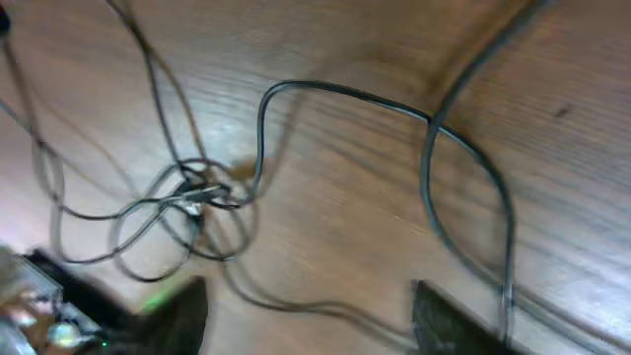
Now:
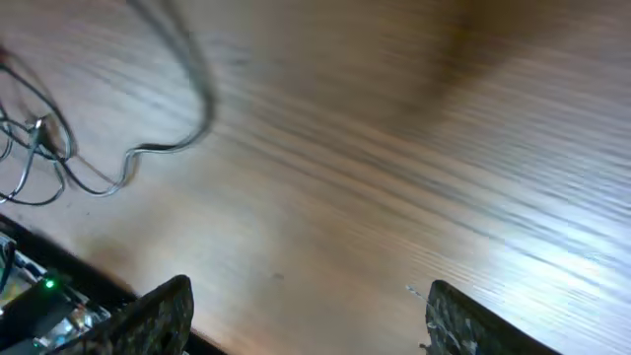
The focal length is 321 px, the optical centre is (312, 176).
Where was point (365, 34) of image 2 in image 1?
out of view
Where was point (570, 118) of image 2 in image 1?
out of view
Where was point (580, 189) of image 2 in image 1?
out of view
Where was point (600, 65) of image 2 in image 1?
out of view
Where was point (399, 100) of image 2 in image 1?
out of view
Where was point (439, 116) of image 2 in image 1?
out of view
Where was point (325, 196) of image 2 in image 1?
out of view
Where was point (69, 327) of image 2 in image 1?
out of view
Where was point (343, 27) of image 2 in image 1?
out of view
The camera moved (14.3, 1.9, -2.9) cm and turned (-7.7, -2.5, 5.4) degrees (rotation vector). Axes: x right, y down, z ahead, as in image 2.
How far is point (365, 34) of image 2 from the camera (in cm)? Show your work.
Same point in image 1: out of view, so can't triangulate
Depth by eye ≈ 10.7 cm
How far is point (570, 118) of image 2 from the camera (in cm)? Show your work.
Same point in image 1: out of view, so can't triangulate
Depth by eye ≈ 9.4 cm
